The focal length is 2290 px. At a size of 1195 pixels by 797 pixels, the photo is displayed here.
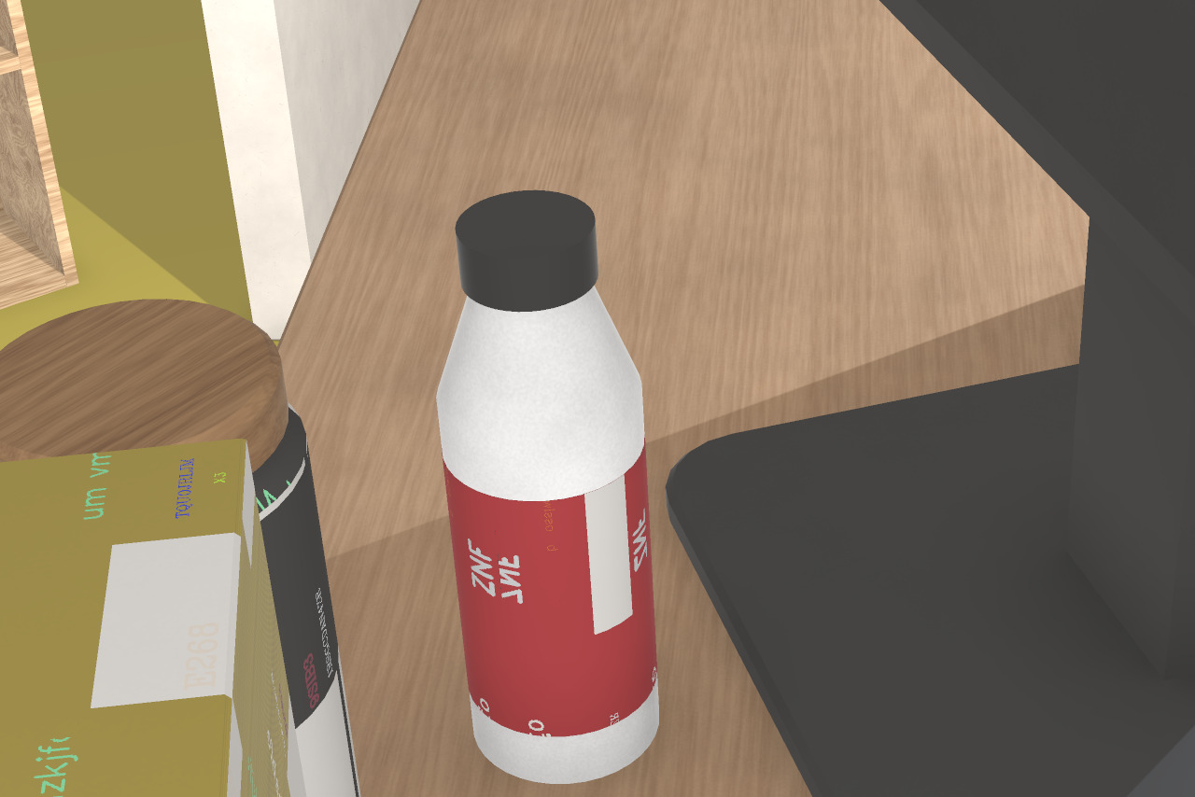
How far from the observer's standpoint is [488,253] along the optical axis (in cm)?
47.8

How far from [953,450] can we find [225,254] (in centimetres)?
201.7

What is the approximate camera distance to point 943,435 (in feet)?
2.104

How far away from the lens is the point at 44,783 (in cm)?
25.9

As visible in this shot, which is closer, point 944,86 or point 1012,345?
point 1012,345

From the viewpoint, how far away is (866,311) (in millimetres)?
718

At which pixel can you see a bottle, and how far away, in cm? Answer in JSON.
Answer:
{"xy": [547, 497], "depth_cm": 50.0}

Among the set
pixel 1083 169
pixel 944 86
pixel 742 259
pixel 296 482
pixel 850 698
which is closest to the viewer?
pixel 296 482

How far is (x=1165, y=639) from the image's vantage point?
0.545 meters

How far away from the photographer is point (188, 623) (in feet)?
0.924

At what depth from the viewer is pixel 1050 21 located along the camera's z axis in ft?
1.695

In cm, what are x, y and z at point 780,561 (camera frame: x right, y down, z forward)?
(4.8, 4.3, 59.7)

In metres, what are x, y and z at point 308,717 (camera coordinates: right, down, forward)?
(-0.059, 0.065, 0.466)

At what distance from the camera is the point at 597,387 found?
494 mm

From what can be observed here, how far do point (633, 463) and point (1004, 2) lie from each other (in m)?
0.143

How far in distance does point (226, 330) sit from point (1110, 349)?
216 mm

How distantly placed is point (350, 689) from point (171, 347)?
6.19 inches

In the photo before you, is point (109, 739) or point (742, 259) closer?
point (109, 739)
